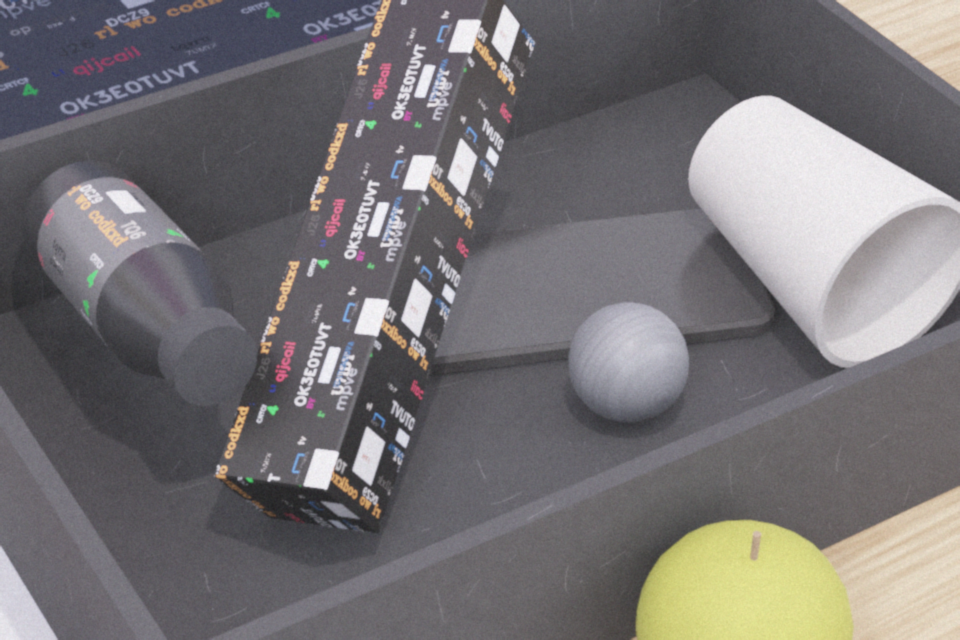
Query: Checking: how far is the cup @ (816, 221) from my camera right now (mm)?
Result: Its depth is about 773 mm.
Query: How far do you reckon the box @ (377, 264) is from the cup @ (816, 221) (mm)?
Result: It comes to 163 mm.
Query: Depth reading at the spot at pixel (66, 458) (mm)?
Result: I'd say 761 mm.
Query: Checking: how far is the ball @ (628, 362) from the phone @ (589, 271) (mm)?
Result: Just about 89 mm.
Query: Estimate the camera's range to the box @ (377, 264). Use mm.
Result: Roughly 722 mm from the viewpoint.
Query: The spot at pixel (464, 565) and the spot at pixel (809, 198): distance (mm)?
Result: Close to 222 mm.
